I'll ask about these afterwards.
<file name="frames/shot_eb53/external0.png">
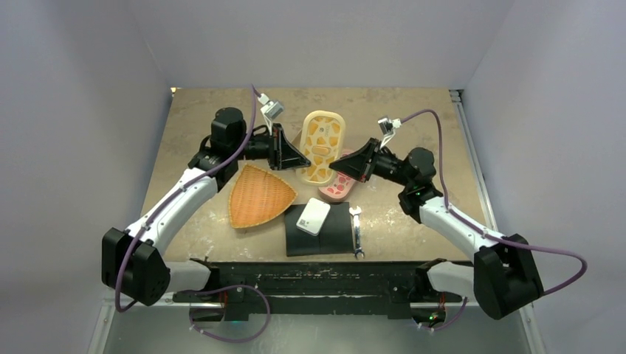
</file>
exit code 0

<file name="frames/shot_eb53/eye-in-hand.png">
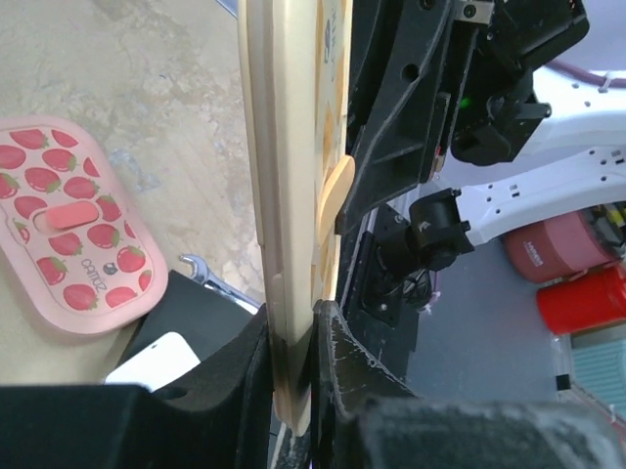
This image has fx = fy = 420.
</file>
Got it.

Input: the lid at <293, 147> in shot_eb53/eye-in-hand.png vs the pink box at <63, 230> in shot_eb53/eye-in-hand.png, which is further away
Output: pink box
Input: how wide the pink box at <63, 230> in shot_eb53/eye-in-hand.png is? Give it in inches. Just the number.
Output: 4.1
